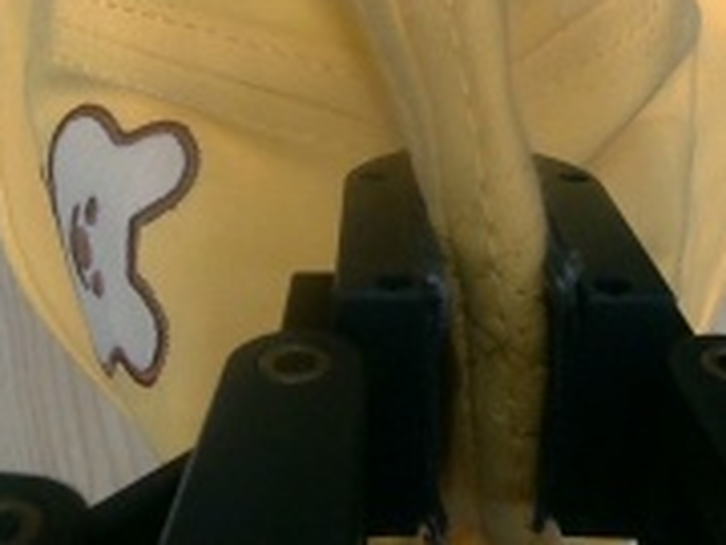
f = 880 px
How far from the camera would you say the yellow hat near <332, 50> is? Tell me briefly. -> In camera coordinates, the yellow hat near <332, 50> has a depth of 0.122 m.
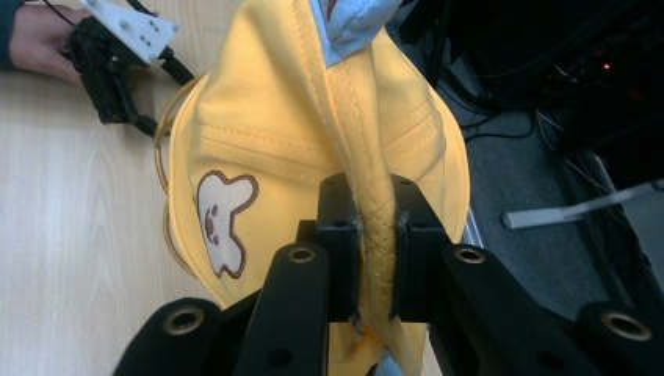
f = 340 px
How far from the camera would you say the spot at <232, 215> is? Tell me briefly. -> In camera coordinates, the spot at <232, 215> has a depth of 0.133 m.
